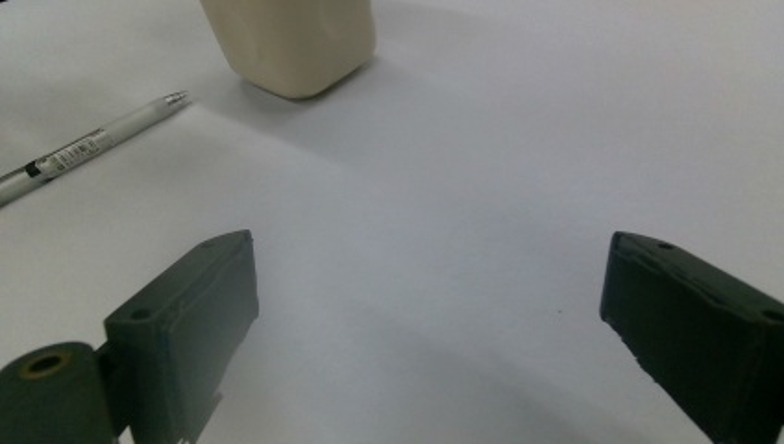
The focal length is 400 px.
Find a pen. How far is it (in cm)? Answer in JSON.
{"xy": [24, 180], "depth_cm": 21.1}
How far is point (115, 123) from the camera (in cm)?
23.5
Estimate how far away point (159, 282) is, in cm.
7.1
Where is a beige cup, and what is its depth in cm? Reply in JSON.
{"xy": [294, 41], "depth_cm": 21.3}
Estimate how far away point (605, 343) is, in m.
0.13
